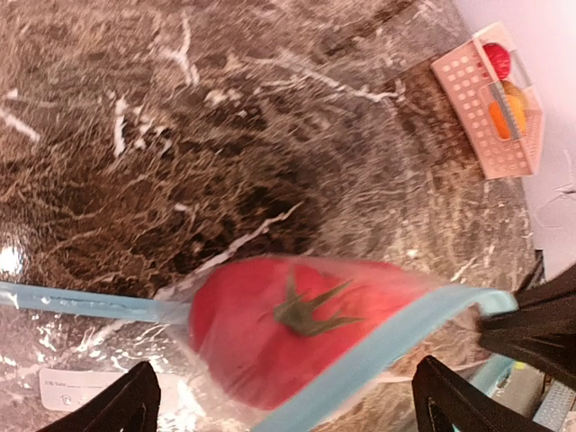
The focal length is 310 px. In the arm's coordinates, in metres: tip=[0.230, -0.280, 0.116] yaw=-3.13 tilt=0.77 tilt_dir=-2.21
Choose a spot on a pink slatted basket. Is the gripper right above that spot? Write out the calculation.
Pink slatted basket: pixel (466, 76)
Going straight down, the gripper lands at: (287, 380)
Error right in the picture ≈ 0.309 m
Error up in the picture ≈ 0.270 m
Picture right, in the arm's axes = (cos(yaw), sin(yaw)) = (cos(-3.13), sin(-3.13)) = (-1.000, -0.012)
Picture up, in the arm's axes = (-sin(yaw), cos(yaw)) = (0.012, -1.000)
Move = error right × picture right + error up × picture up = 0.309 × (-1.000, -0.012) + 0.270 × (0.012, -1.000) = (-0.306, -0.274) m
New position = tip + move = (0.230, -0.280) + (-0.306, -0.274) = (-0.076, -0.554) m
Distance to move = √((-0.306)² + (-0.274)²) = 0.411 m
Lined up (within 0.02 m)? 0.411 ≥ 0.02, so no
